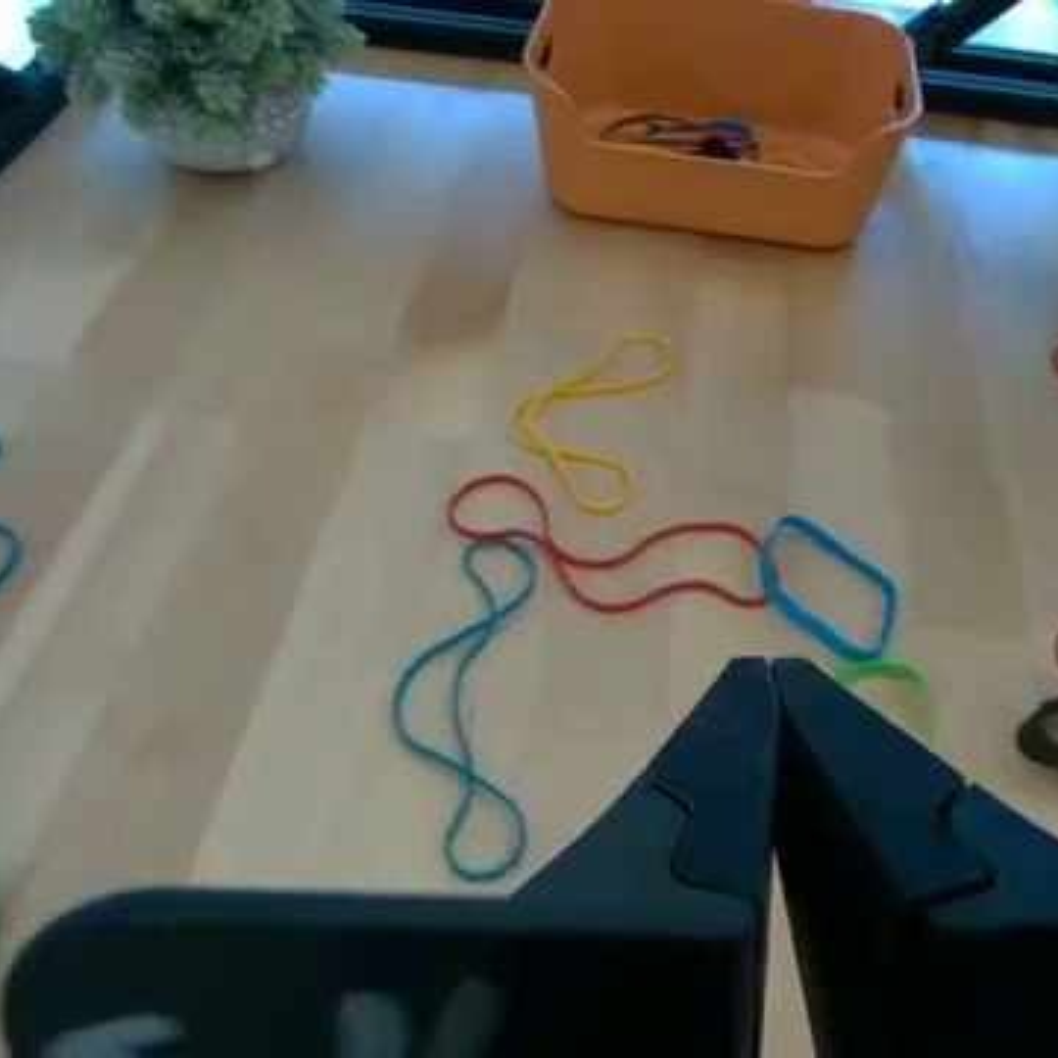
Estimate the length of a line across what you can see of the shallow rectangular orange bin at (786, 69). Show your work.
True size ≈ 18.4 cm
Opposite edges: (534, 87), (904, 138)
Size in the image = √((904 - 534)² + (138 - 87)²) = 373 px
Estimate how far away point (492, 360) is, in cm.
44.8
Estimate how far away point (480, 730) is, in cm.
32.6
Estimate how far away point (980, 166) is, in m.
0.61
